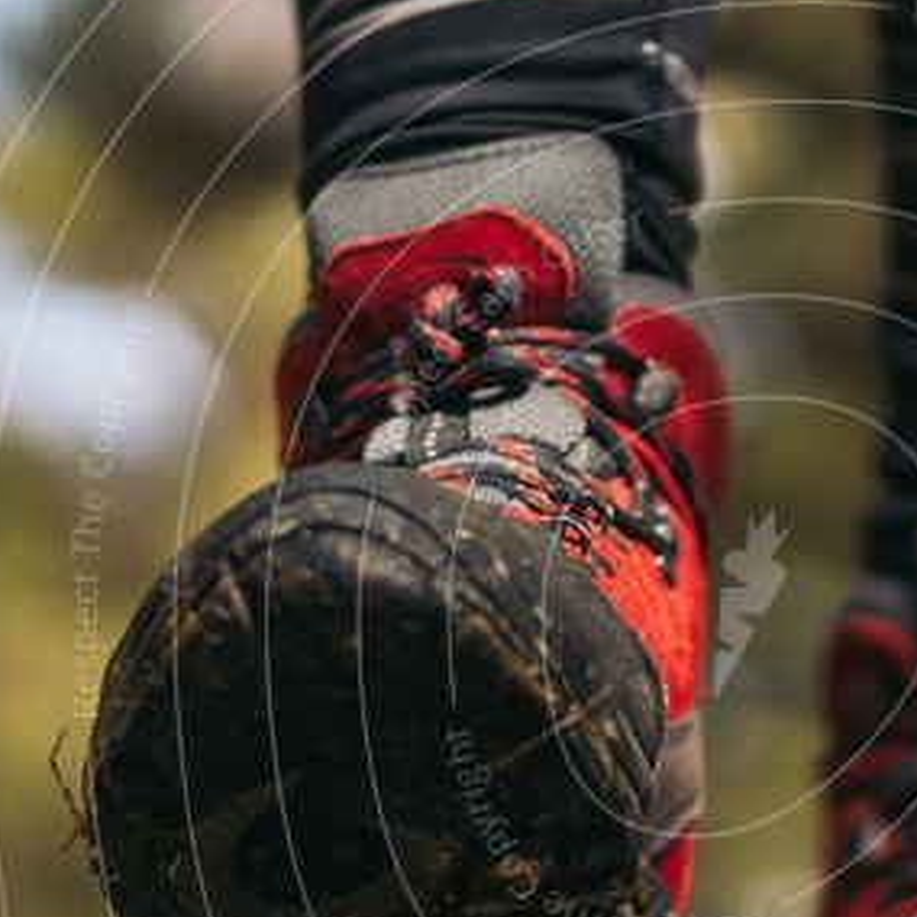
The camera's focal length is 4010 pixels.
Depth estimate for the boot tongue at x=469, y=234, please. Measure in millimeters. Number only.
857
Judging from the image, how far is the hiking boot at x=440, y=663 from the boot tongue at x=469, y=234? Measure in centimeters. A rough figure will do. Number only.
14
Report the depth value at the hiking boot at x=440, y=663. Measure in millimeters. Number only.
758
